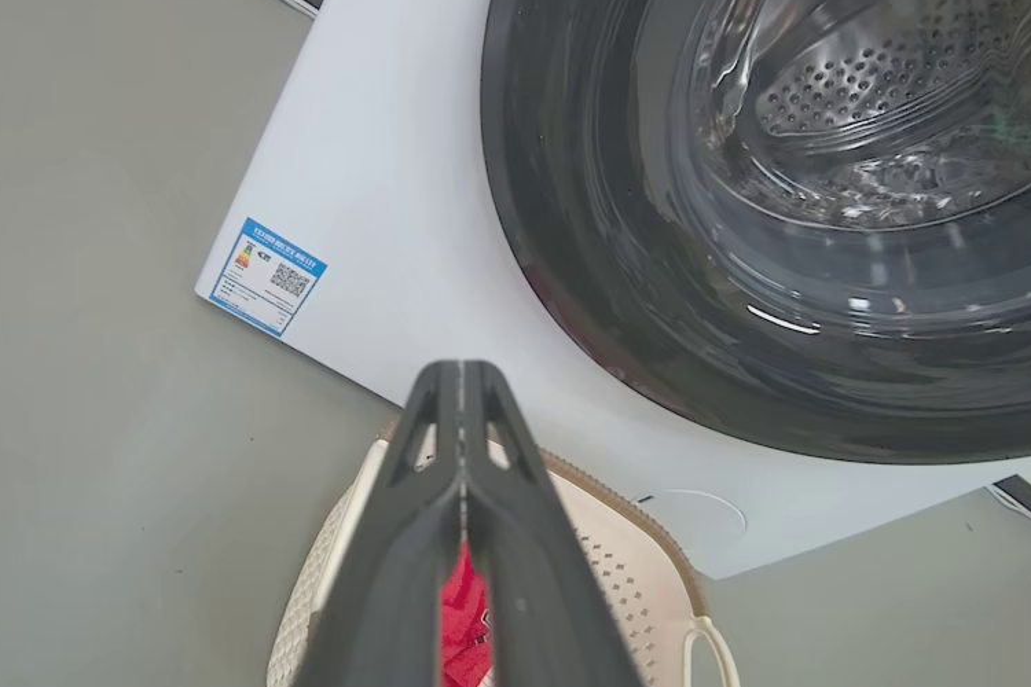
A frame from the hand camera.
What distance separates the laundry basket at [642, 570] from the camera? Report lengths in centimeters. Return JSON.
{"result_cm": 54.0}

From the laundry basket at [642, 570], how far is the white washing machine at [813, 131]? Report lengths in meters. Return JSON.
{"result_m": 0.362}

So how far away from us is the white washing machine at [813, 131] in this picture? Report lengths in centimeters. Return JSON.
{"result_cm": 39.9}

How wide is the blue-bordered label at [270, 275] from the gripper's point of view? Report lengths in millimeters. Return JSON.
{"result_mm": 68}

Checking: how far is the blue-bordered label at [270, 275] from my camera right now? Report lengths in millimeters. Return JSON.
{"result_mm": 526}

